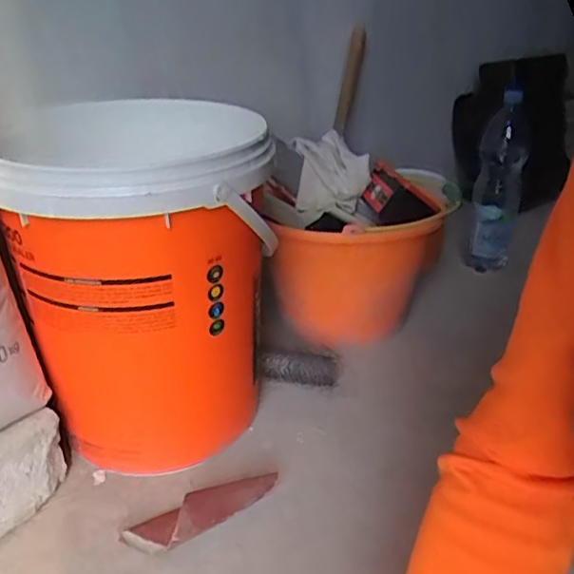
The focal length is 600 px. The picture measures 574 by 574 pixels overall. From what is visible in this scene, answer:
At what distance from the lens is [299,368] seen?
33.01 inches

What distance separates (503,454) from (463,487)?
35mm

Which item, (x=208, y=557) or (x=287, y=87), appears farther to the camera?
(x=287, y=87)

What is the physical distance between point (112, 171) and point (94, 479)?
385 millimetres

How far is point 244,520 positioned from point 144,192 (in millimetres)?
367

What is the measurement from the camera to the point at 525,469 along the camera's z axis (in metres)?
0.375

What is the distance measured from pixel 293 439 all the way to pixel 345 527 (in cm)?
13.7

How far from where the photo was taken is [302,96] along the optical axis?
3.490 ft

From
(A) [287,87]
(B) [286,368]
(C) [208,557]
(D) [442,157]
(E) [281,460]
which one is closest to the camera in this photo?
(C) [208,557]

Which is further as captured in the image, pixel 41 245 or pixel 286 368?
pixel 286 368

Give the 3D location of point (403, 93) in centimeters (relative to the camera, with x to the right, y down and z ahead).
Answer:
(24.9, -41.4, 129.4)

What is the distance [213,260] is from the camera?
604mm

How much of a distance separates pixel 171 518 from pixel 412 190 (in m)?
0.551

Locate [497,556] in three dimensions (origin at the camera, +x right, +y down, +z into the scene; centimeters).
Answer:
(13.1, 16.8, 37.7)

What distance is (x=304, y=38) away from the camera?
3.428ft

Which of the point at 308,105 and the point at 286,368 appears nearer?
the point at 286,368

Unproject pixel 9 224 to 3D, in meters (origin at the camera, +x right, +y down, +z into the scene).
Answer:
(-0.265, -0.059, 0.578)

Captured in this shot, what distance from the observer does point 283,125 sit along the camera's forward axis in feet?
3.413

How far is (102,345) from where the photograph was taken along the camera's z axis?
61.4cm

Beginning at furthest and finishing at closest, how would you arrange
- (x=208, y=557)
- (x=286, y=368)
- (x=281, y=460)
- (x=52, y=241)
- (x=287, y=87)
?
(x=287, y=87), (x=286, y=368), (x=281, y=460), (x=208, y=557), (x=52, y=241)

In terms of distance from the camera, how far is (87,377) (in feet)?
2.116

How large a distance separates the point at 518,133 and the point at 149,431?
0.790m

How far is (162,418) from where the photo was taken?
26.90 inches
